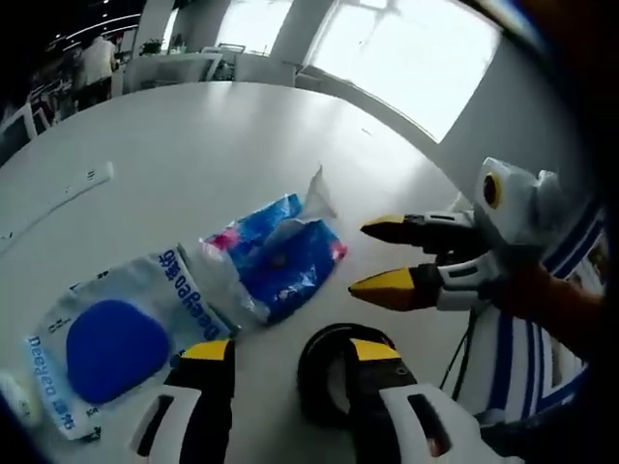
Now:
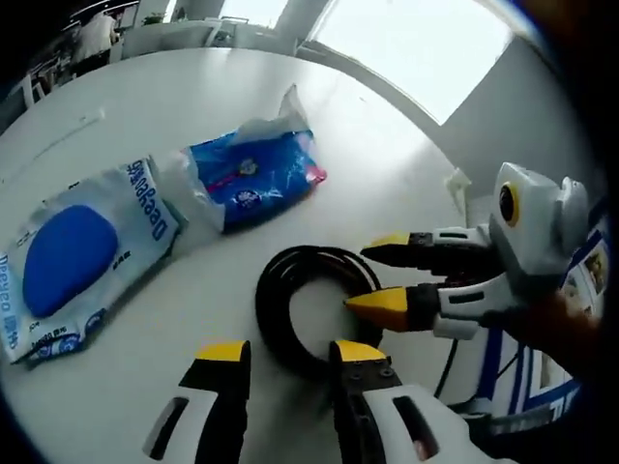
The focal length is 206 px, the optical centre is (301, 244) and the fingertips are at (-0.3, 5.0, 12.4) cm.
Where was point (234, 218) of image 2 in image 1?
[275, 313]
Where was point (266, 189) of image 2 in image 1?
[299, 280]
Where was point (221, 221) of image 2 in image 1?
[265, 318]
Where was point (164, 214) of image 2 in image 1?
[215, 320]
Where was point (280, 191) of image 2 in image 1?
[311, 281]
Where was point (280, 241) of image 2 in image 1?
[316, 322]
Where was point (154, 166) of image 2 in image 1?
[186, 257]
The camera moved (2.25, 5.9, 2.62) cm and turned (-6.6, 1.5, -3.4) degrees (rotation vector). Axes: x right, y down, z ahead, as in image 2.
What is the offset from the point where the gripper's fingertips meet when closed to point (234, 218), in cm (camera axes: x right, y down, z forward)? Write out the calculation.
In image 1: (275, 313)
Lens distortion: small
Without the rotation = (275, 313) rotated by (6.6, -1.5, 3.4) degrees = (267, 286)
Shift in y = 286 − 218 = 68 px
Pixels from centre = 286 − 244 = 42 px
Depth = (focal length × move down − pixels from centre × move ahead) ÷ shift = (206 × 5.9 − 42 × 2.62) ÷ 68 = (1215.4 − 110.04) ÷ 68 = 1105.36 ÷ 68 = 16.3 cm
Right of the camera ≈ -5.5 cm
Down from the camera ≈ -2.1 cm
Offset = (right, down, depth) − fingertips = (-5.5, -2.1, 16.3) − (-0.3, 5.0, 12.4) = (-5.2, -7.1, 3.9) cm
Would closing now pinch that exact spot? no
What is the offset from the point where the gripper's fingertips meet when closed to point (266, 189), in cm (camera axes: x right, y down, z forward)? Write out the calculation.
In image 1: (299, 280)
Lens distortion: small
Without the rotation = (299, 280) rotated by (6.6, -1.5, 3.4) degrees = (292, 256)
Shift in y = 256 − 189 = 67 px
Pixels from centre = 256 − 244 = 12 px
Depth = (focal length × move down − pixels from centre × move ahead) ÷ shift = (206 × 5.9 − 12 × 2.62) ÷ 67 = (1215.4 − 31.44) ÷ 67 = 1183.96 ÷ 67 = 17.7 cm
Right of the camera ≈ -3.1 cm
Down from the camera ≈ -4.9 cm
Offset = (right, down, depth) − fingertips = (-3.1, -4.9, 17.7) − (-0.3, 5.0, 12.4) = (-2.8, -9.9, 5.3) cm
Would closing now pinch that exact spot? no
